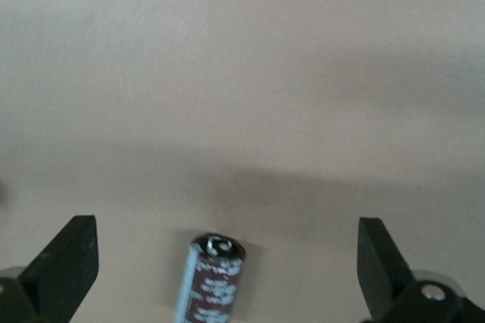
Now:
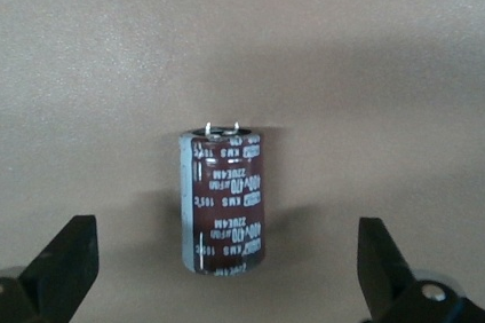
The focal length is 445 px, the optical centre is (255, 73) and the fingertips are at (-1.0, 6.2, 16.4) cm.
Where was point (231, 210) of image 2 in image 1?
[211, 305]
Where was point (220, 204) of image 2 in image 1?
[205, 299]
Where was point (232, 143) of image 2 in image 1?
[222, 265]
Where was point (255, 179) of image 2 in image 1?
[232, 287]
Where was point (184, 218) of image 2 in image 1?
[180, 296]
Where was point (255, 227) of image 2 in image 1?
[225, 317]
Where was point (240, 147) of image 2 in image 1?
[227, 268]
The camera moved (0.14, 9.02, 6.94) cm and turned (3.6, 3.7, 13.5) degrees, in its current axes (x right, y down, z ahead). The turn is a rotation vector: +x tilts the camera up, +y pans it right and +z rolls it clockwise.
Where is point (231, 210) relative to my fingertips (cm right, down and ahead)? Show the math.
Match in image 1: (211, 305)
Lens distortion: small
With the camera's turn undone = (211, 305) rotated by (-3.6, -3.7, -13.5) degrees = (241, 350)
Shift in y = 350 − 210 = 140 px
Pixels from centre = 350 − 73 = 277 px
Depth = (focal length × move down − pixels from centre × move ahead) ÷ shift = (445 × 9.02 − 277 × 6.94) ÷ 140 = (4013.9 − 1922.38) ÷ 140 = 2091.52 ÷ 140 = 14.9 cm
Right of the camera = (x − centre x) × depth ÷ focal length = (231 − 255) × 14.9 ÷ 445 = -0.8 cm
Down from the camera = (y − centre y) × depth ÷ focal length = (210 − 73) × 14.9 ÷ 445 = 4.6 cm
From the fingertips = (right, down, depth) − fingertips = (-0.8, 4.6, 14.9) − (-1.0, 6.2, 16.4) = (0.2, -1.6, -1.5) cm
Would closing now pinch that exact spot? maybe
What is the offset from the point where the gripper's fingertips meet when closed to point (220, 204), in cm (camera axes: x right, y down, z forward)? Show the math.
Match in image 1: (205, 299)
Lens distortion: small
With the camera's turn undone = (205, 299) rotated by (-3.6, -3.7, -13.5) degrees = (234, 346)
Shift in y = 346 − 204 = 142 px
Pixels from centre = 346 − 73 = 273 px
Depth = (focal length × move down − pixels from centre × move ahead) ÷ shift = (445 × 9.02 − 273 × 6.94) ÷ 142 = (4013.9 − 1894.62) ÷ 142 = 2119.28 ÷ 142 = 14.9 cm
Right of the camera = (x − centre x) × depth ÷ focal length = (220 − 255) × 14.9 ÷ 445 = -1.2 cm
Down from the camera = (y − centre y) × depth ÷ focal length = (204 − 73) × 14.9 ÷ 445 = 4.4 cm
From the fingertips = (right, down, depth) − fingertips = (-1.2, 4.4, 14.9) − (-1.0, 6.2, 16.4) = (-0.2, -1.8, -1.5) cm
Would closing now pinch that exact spot? no
